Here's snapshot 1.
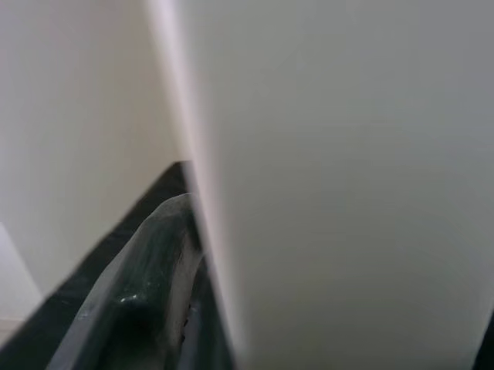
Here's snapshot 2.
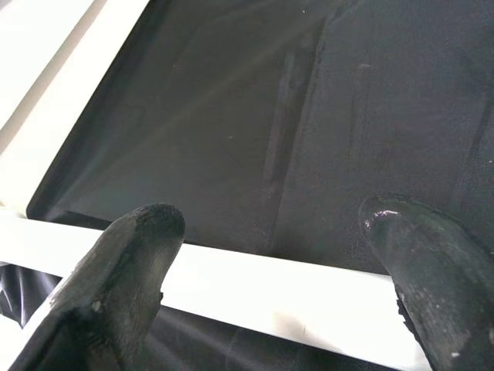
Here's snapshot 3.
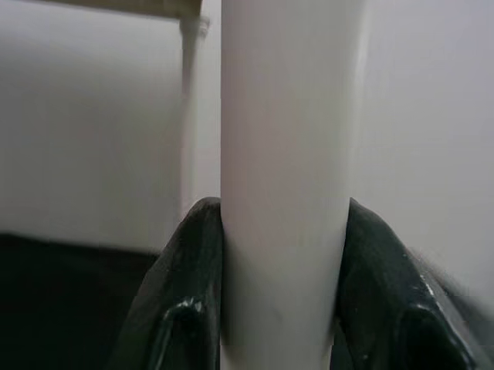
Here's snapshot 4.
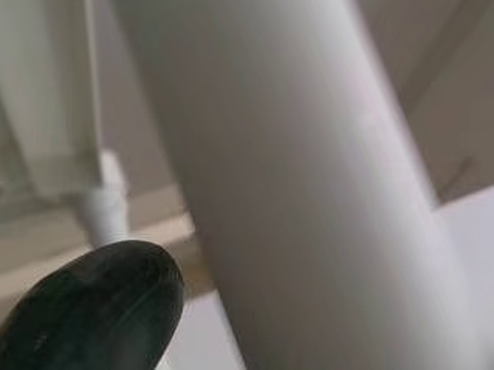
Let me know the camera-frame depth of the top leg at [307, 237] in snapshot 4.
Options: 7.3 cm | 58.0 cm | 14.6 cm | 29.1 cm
7.3 cm
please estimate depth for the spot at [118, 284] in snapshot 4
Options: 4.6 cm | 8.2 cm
8.2 cm
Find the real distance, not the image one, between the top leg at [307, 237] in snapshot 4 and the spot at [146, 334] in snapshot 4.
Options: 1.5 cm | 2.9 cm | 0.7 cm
2.9 cm
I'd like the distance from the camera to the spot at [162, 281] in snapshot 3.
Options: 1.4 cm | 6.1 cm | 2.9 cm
6.1 cm
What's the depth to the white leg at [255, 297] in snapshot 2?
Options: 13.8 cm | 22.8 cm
13.8 cm
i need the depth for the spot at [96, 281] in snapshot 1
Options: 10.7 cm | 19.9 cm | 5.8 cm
5.8 cm
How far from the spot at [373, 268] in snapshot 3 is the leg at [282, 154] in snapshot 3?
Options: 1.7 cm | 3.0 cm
3.0 cm
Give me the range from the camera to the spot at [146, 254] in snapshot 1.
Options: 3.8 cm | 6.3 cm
6.3 cm
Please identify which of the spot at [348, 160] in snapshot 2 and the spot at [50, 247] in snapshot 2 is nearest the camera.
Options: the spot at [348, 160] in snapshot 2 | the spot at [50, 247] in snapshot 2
the spot at [348, 160] in snapshot 2
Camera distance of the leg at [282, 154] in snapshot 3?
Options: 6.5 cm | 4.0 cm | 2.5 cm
6.5 cm
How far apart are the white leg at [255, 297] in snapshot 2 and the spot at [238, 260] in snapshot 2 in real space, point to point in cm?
2.0 cm
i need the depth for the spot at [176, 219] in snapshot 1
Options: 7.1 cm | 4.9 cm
7.1 cm
